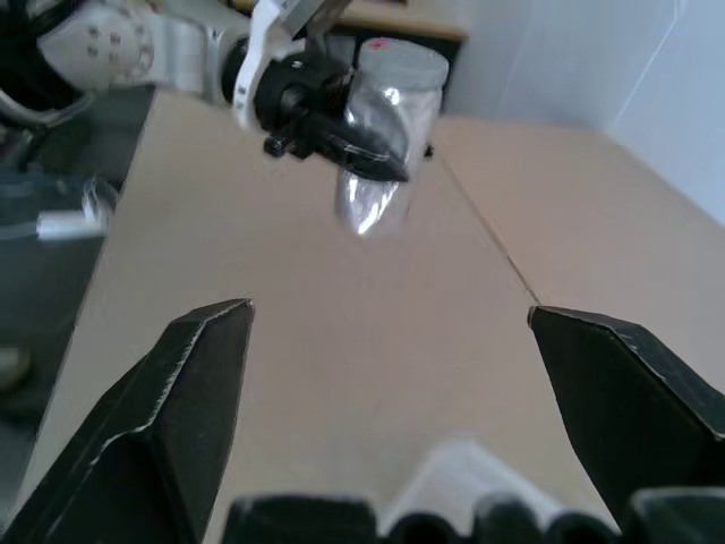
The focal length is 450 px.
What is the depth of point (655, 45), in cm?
75.7
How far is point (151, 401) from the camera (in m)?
0.061
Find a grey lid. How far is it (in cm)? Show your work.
Pixel: (399, 62)
Edges: (361, 51), (446, 77)
Size in the image = √((446 − 361)² + (77 − 51)²) = 89 px
True size ≈ 5.0 cm
Distance = focal length × true size / size in the image = 450 × 5.0 / 89 = 25.3 cm
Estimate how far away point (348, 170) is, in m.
0.271
